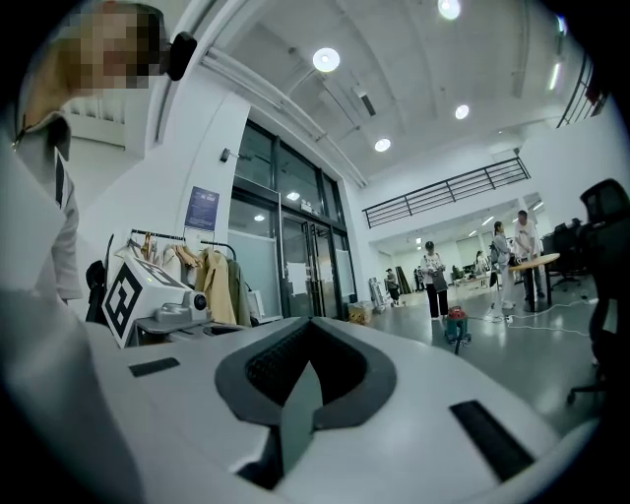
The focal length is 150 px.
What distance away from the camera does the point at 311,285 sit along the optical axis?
282.1 centimetres

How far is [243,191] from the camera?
6.775 ft

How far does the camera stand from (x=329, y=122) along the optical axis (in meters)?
3.487

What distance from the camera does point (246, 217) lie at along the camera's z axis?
2141 mm

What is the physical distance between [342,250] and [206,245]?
3584 mm

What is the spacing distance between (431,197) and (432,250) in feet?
9.204

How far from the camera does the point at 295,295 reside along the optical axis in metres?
2.456

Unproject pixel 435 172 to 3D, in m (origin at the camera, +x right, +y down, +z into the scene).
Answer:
(4.299, -2.528, 3.936)

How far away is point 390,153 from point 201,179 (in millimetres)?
6184

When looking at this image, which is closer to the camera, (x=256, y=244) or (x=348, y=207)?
(x=256, y=244)

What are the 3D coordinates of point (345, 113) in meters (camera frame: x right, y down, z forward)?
(0.927, -3.580, 3.190)

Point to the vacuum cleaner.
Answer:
(455, 325)

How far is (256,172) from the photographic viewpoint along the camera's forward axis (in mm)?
2529

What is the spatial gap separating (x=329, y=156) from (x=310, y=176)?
1.001 m

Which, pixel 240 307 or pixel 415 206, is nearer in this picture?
pixel 240 307

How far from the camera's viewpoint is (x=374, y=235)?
5.186 m

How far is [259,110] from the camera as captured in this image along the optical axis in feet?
7.647

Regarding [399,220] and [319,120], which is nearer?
[319,120]
